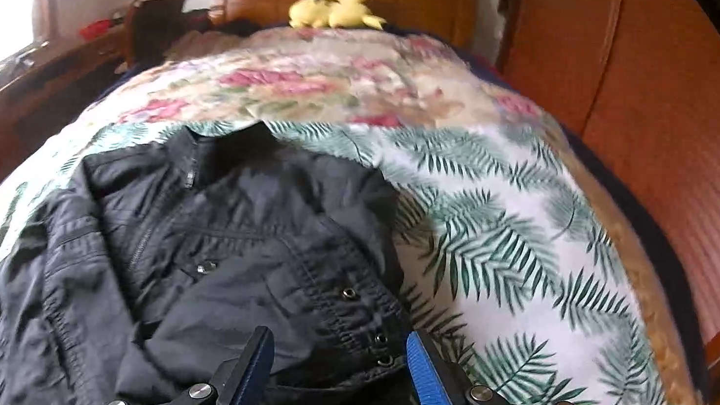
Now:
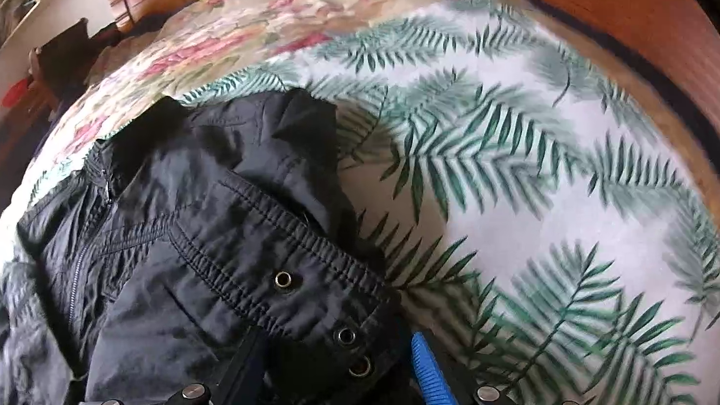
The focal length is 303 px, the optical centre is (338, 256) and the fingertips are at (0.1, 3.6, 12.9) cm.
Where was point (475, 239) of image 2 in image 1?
[468, 316]
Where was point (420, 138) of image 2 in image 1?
[451, 239]
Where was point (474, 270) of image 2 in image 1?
[462, 334]
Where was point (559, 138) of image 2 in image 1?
[545, 265]
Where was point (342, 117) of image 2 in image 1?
[400, 203]
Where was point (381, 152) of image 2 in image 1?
[422, 240]
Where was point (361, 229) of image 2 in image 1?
[397, 288]
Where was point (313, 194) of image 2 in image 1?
[384, 256]
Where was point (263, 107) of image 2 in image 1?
[349, 175]
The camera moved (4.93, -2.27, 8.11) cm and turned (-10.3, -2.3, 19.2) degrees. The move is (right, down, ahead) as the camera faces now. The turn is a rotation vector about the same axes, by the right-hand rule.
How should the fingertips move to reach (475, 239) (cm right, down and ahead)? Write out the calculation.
In image 1: (468, 316)
Lens distortion: too large to triangulate
Depth ≈ 16.0 cm
Right of the camera ≈ 7.8 cm
Down from the camera ≈ -0.9 cm
From the fingertips = (right, down, depth) - fingertips = (7.8, -0.9, 16.0) - (0.1, 3.6, 12.9) = (7.7, -4.5, 3.1) cm
Is that point where the fingertips would close? no
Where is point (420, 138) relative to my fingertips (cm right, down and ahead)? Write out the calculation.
In image 1: (451, 239)
Lens distortion: small
Corrected for the turn = (451, 239) rotated by (10.3, 2.3, -19.2) degrees = (448, 143)
Parallax in x = 448 - 420 = 28 px
Pixels from centre = 448 - 338 = 110 px
Depth = (focal length * move right - pixels from centre * move ahead) / parallax = (303 * 4.93 - 110 * 8.11) / 28 = (1493.79 - 892.1) / 28 = 601.69 / 28 = 21.5 cm
Right of the camera ≈ 6.2 cm
Down from the camera ≈ -9.0 cm
From the fingertips = (right, down, depth) - fingertips = (6.2, -9.0, 21.5) - (0.1, 3.6, 12.9) = (6.1, -12.6, 8.6) cm
Is that point where the fingertips would close? no
